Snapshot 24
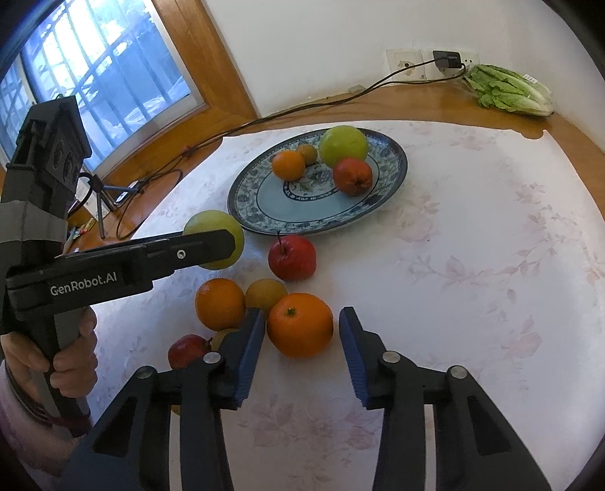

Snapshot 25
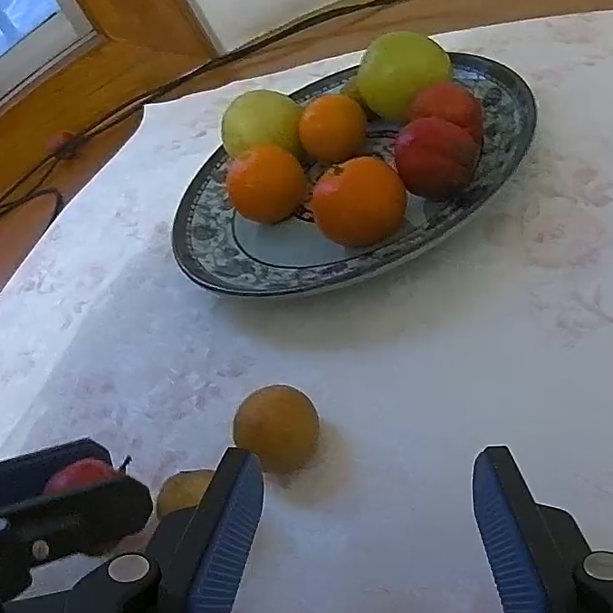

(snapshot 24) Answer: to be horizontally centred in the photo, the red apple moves right.
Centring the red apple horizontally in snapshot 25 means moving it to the left.
